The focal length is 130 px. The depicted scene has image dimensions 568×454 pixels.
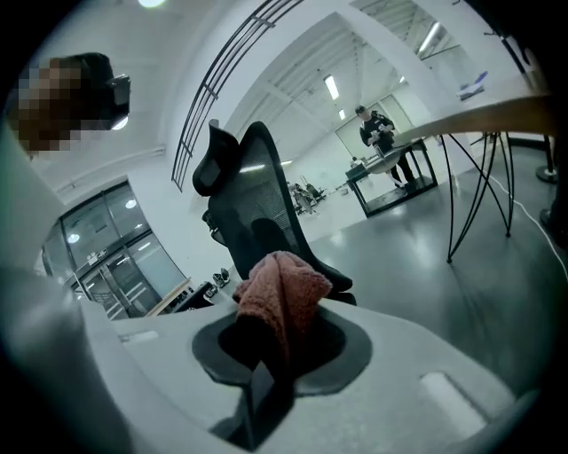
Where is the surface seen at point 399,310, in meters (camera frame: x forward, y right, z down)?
(0.501, 0.597, 0.431)

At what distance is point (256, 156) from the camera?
343 mm

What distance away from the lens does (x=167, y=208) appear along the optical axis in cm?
317.0

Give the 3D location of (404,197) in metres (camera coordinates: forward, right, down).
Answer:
(1.241, 1.395, -0.360)

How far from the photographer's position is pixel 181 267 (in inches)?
118.91

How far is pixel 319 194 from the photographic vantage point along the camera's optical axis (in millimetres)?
6504

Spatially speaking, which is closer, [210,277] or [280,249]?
[280,249]

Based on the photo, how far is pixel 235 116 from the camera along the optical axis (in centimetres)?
167.3

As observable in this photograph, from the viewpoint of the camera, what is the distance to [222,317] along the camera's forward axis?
61mm

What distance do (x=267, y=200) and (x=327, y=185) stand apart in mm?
6721

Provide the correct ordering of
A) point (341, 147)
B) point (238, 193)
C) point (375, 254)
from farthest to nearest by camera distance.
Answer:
point (341, 147) → point (375, 254) → point (238, 193)

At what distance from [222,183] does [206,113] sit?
2.75 metres

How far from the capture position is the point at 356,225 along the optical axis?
1.65 meters

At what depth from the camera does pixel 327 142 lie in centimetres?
538.3

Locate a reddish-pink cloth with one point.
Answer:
[279,292]

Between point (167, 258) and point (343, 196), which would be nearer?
point (167, 258)

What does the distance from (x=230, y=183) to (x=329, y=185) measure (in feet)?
21.71

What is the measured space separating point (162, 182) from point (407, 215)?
564.0cm
